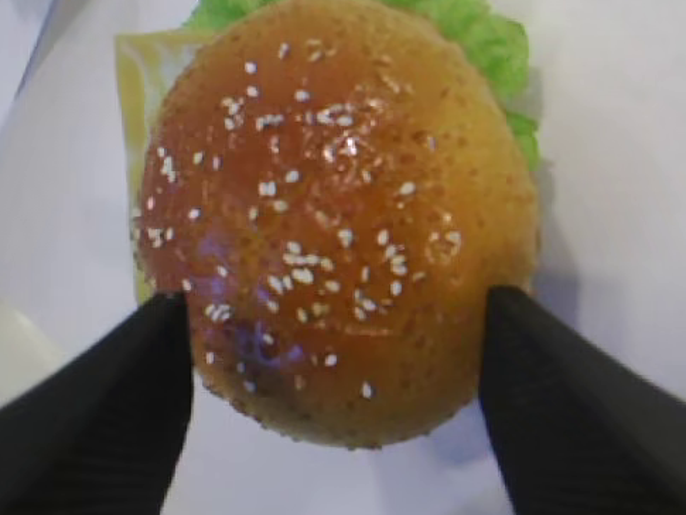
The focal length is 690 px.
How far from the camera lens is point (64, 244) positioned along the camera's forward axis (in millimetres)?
281

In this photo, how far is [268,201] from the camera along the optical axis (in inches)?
4.73

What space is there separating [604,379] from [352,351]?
4.4 centimetres

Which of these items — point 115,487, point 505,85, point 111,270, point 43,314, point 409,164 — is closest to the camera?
point 115,487

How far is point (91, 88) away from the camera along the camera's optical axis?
0.253 meters

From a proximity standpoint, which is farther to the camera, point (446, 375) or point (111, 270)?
point (111, 270)

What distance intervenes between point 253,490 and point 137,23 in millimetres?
169

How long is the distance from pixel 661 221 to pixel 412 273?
76mm

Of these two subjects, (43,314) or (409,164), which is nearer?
(409,164)

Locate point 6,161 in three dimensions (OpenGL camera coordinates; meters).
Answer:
(-0.128, 0.036, -0.261)

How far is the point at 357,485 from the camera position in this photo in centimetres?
22.3

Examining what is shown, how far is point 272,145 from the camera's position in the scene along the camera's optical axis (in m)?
0.120

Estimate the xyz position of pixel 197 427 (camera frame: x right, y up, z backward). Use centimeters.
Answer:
(-5.4, -6.2, -25.9)

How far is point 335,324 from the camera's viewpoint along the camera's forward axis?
11.9cm

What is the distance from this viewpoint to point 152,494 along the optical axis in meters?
0.103

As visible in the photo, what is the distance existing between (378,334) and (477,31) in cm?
7.9

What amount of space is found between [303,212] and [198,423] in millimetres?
163

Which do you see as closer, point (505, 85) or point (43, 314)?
point (505, 85)

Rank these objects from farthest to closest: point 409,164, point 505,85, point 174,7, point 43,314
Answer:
point 43,314 → point 174,7 → point 505,85 → point 409,164

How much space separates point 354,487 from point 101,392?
0.155 meters

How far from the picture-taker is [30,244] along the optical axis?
292mm

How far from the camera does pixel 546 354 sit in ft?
0.311

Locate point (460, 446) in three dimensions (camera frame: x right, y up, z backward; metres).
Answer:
(0.033, -0.053, -0.200)
